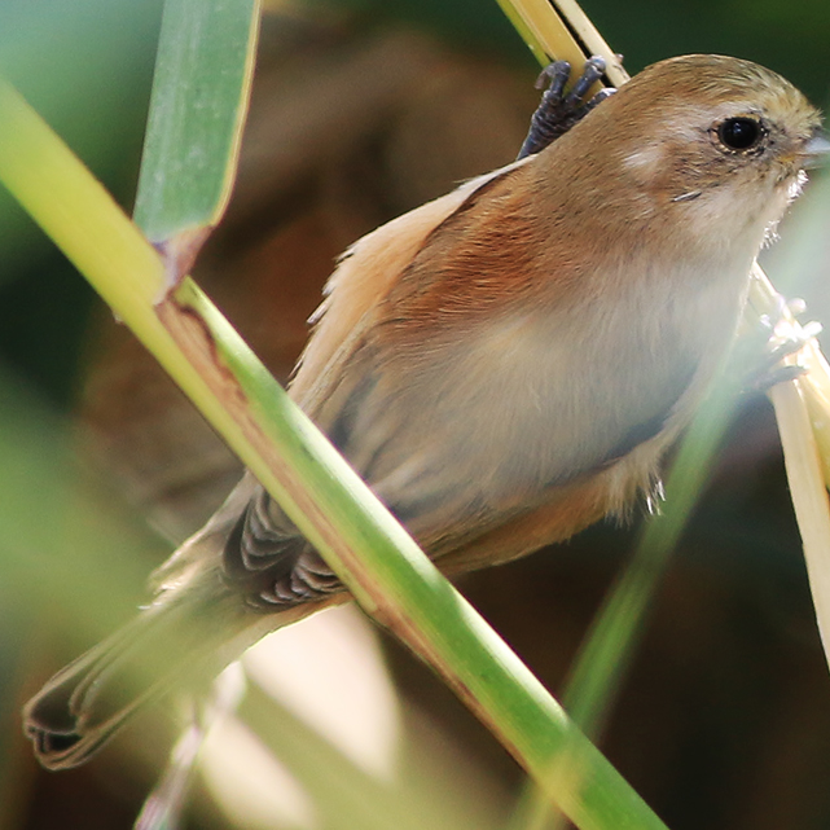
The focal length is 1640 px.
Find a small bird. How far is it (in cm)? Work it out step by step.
Pixel: (491, 367)
Endpoints: (44, 762), (802, 95)
Size in pixels = √((802 - 44)² + (762 - 95)²) = 1010 px
Physical size ≈ 9.8 cm
Distance = focal length × physical size / size in pixels = 1640 × 9.8 / 1010 = 15.9 cm
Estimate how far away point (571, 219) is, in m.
0.16
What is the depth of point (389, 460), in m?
0.16
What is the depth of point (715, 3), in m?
0.16
